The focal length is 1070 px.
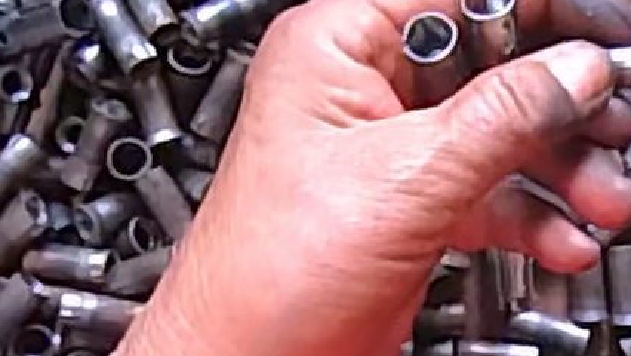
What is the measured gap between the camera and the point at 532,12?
243mm

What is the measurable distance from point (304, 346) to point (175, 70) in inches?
4.49

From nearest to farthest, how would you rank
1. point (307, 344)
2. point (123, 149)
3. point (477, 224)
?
point (307, 344) → point (477, 224) → point (123, 149)

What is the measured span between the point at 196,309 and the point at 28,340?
0.343 ft

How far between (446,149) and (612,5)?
0.184ft

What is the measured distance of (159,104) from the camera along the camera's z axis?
310 mm

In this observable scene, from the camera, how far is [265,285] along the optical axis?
218 millimetres

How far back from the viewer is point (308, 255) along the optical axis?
21.7cm

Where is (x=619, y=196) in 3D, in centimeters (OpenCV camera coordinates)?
(6.7, 0.4, 23.2)

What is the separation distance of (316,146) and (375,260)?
2.8cm

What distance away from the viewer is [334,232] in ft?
0.710

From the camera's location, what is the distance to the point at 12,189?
31.8cm

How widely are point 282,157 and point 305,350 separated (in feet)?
0.132

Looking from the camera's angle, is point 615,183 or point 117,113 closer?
point 615,183

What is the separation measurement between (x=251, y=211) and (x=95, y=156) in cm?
9.9

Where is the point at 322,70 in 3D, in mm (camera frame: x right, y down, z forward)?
(2, -23, 234)

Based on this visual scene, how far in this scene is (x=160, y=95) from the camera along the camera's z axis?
1.017 feet

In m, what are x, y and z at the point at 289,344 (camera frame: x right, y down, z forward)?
(-0.005, 0.033, 0.219)

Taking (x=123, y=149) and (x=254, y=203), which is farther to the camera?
(x=123, y=149)

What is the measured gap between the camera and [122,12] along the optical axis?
1.000 ft

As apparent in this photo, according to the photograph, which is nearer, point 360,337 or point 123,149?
point 360,337

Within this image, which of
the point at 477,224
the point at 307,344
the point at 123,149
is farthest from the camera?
the point at 123,149

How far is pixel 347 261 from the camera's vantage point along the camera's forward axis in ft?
0.707
